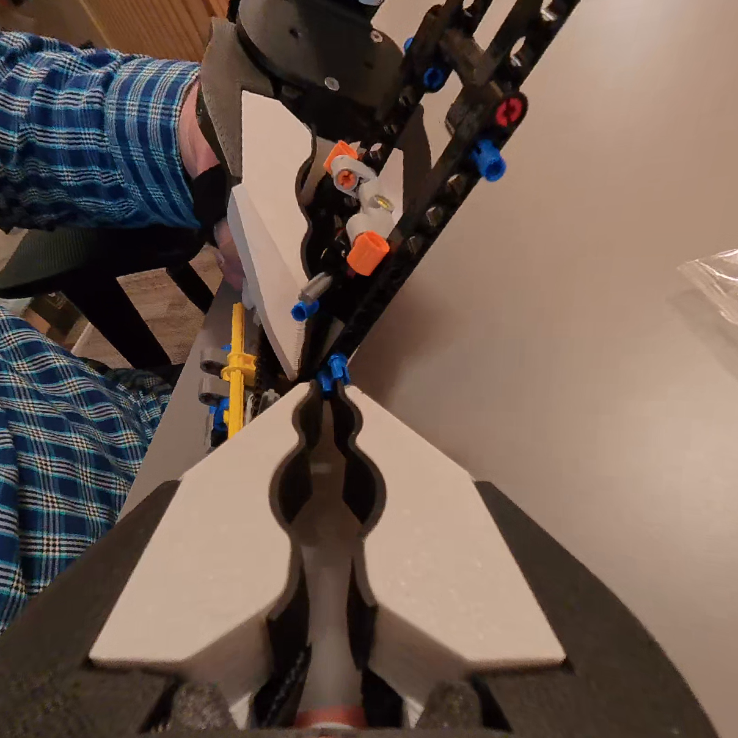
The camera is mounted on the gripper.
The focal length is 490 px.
* **measured depth of the worktop @ [633, 416] (millimeters):** 178
* **estimated depth of the blue pin @ [333, 370] (millimeters):** 140
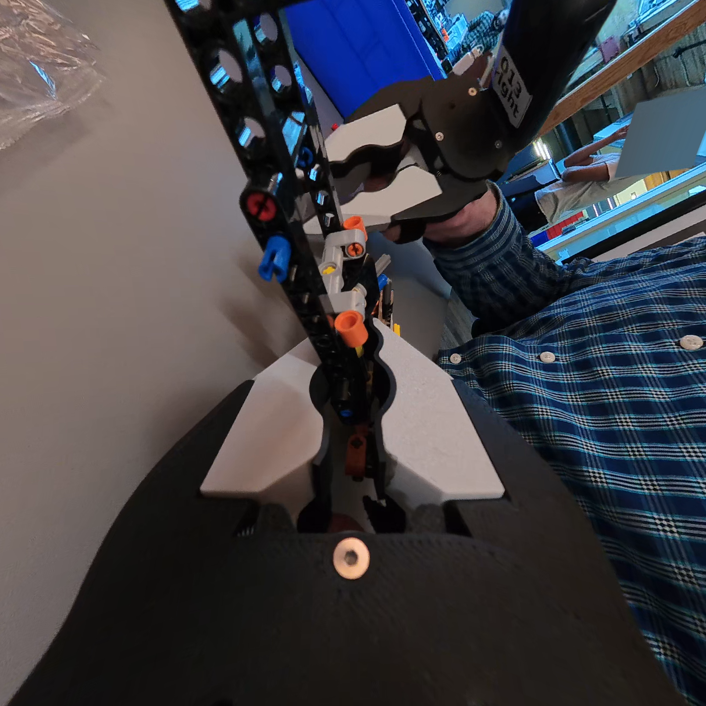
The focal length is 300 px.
* **measured depth of the blue plaid shirt @ [573, 401] (millimeters):** 216
* **estimated depth of the lego assembly @ [290, 214] (millimeters):** 61
